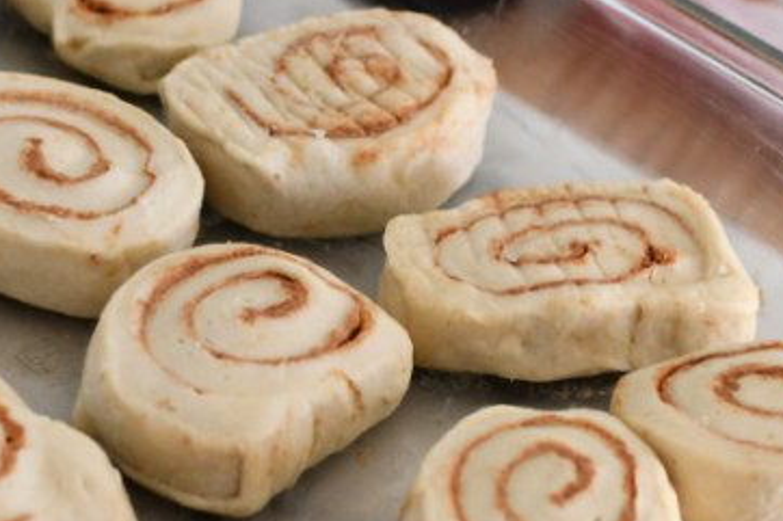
How long is the unbaked cinnamon roll at pixel 565,282 in reality? Roughly is fine.
Tip to tip, the unbaked cinnamon roll at pixel 565,282 measures about 0.07m.
From where this photo was taken, how far away is the unbaked cinnamon roll at pixel 565,282? Roughly is fine.
The unbaked cinnamon roll at pixel 565,282 lies at roughly 0.68m from the camera.
